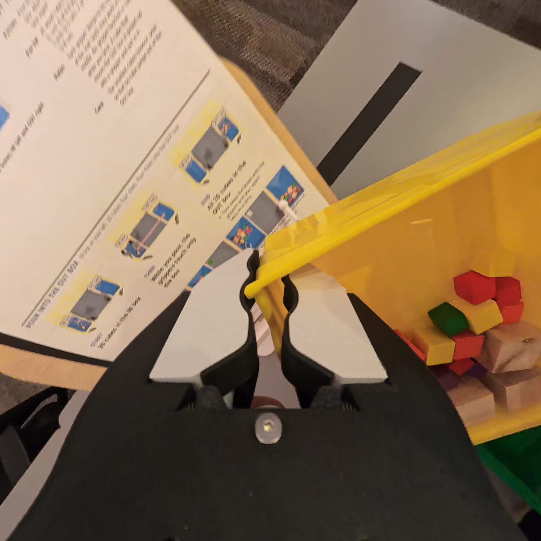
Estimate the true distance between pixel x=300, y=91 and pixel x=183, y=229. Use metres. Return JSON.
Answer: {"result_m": 0.451}
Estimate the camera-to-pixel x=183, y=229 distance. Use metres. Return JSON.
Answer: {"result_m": 0.214}
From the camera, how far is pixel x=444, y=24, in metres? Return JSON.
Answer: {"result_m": 0.426}
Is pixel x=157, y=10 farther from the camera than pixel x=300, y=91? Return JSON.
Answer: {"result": false}
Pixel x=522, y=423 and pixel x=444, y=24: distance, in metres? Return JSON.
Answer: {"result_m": 0.648}
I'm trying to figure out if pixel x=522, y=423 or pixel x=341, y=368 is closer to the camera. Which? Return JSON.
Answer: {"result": "pixel x=341, y=368"}
